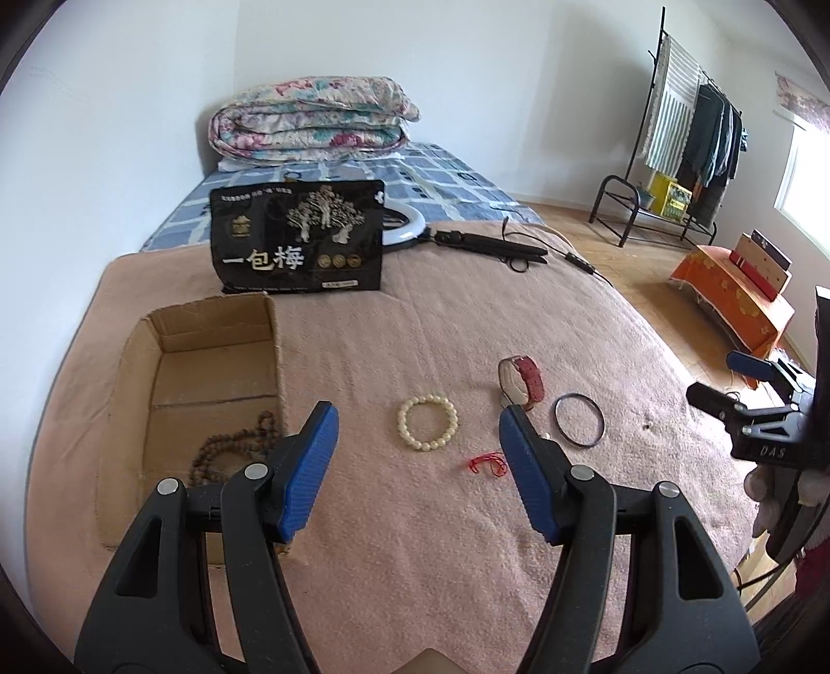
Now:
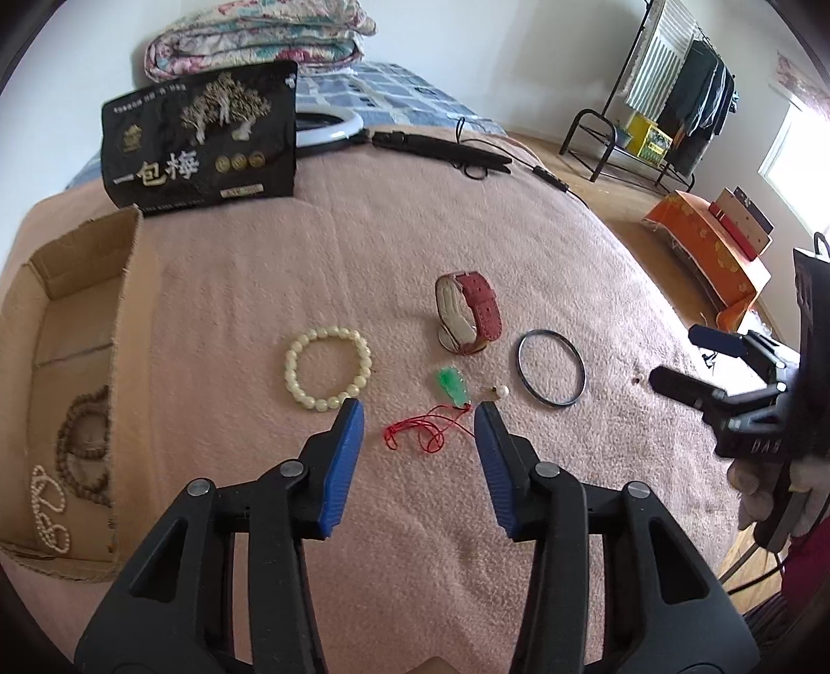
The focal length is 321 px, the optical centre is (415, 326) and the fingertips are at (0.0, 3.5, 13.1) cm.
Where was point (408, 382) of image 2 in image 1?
[482, 432]
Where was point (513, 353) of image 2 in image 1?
[552, 411]
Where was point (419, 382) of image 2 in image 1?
[489, 432]
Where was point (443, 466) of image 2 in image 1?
[507, 485]
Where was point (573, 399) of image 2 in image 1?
[595, 441]
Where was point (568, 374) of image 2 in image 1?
[591, 424]
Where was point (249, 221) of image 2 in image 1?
[350, 310]
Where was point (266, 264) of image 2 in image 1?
[371, 347]
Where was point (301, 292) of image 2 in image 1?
[402, 370]
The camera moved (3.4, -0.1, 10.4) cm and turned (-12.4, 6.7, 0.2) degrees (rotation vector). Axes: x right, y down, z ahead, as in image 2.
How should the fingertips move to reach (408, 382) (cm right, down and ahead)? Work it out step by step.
Same point in image 1: (482, 432)
Lens distortion: too large to triangulate
Depth ≈ 21.0 cm
Right of the camera = (x − centre x) × depth / focal length = (408 − 415) × 21.0 / 321 = -0.5 cm
Down from the camera = (y − centre y) × depth / focal length = (382 − 326) × 21.0 / 321 = 3.7 cm
From the fingertips = (right, down, depth) − fingertips = (-0.5, 3.7, 21.0) − (0.0, 3.5, 13.1) = (-0.5, 0.2, 7.9) cm
Is that point where the fingertips would close? no
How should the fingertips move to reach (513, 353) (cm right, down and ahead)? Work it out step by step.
Same point in image 1: (552, 411)
Lens distortion: too large to triangulate
Depth ≈ 24.2 cm
Right of the camera ≈ 7.6 cm
Down from the camera ≈ 2.1 cm
From the fingertips = (right, down, depth) − fingertips = (7.6, 2.1, 24.2) − (0.0, 3.5, 13.1) = (7.6, -1.4, 11.1) cm
Is that point where the fingertips would close? no
